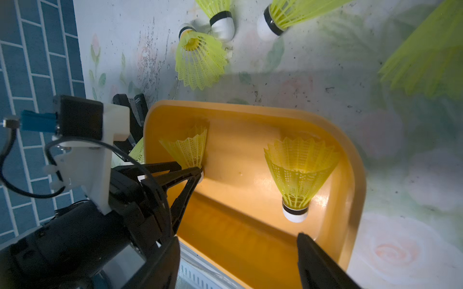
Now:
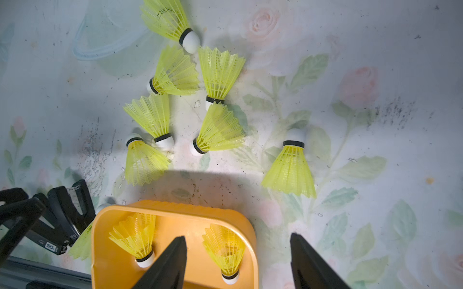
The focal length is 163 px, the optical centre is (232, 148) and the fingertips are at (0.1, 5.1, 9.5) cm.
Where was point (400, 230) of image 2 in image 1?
out of view
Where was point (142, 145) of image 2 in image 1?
[194, 35]
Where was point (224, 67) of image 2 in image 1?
out of view
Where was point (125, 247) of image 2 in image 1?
[174, 154]
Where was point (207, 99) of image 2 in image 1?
out of view
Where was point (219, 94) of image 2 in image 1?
out of view
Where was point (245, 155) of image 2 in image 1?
[348, 34]
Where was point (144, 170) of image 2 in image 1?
[196, 72]
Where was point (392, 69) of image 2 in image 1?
out of view
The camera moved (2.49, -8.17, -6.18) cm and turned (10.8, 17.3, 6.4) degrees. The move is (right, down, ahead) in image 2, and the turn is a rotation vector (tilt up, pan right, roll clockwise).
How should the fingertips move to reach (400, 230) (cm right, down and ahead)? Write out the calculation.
Same point in image 1: out of view, so can't triangulate
Depth by eye ≈ 19.8 cm
Right of the camera ≈ 20.5 cm
Down from the camera ≈ 9.3 cm
From the fingertips = (right, down, depth) − fingertips = (20.5, 9.3, 19.8) − (0.1, 5.1, 9.5) = (20.4, 4.2, 10.3) cm
Between the fingers? no
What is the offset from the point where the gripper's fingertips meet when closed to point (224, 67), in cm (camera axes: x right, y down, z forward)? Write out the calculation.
Same point in image 1: out of view, so can't triangulate
Depth by eye ≈ 20.6 cm
Right of the camera ≈ -1.0 cm
Down from the camera ≈ -9.6 cm
From the fingertips = (right, down, depth) − fingertips = (-1.0, -9.6, 20.6) − (0.1, 5.1, 9.5) = (-1.1, -14.7, 11.1) cm
Between the fingers? no
